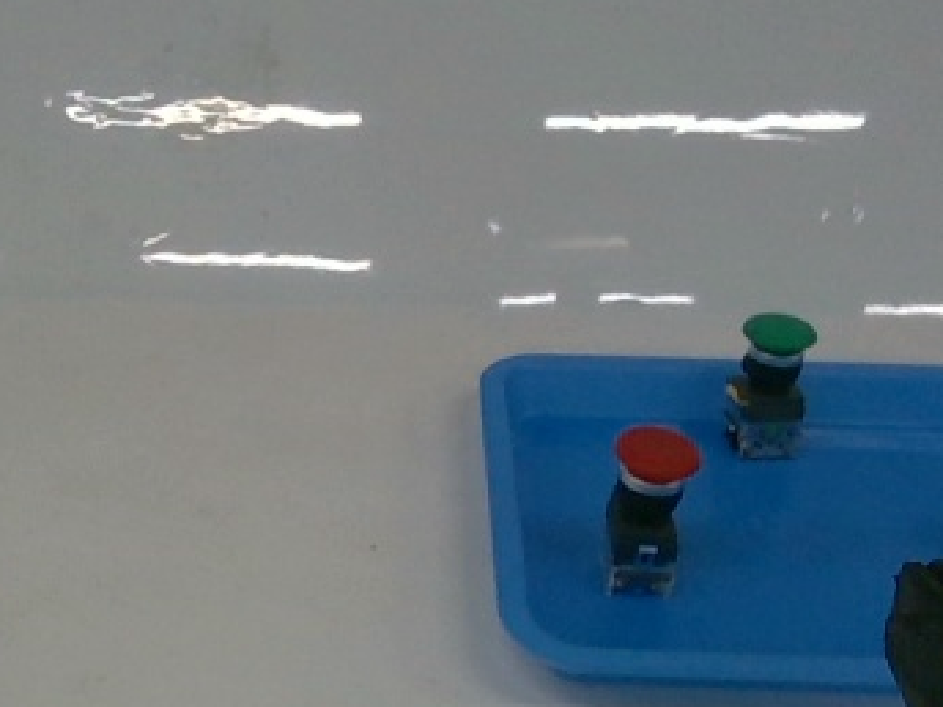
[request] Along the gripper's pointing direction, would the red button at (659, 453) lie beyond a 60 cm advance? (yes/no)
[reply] no
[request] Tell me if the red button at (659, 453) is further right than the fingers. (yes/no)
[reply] yes
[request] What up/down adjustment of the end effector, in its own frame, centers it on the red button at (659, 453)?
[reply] down 21.3 cm
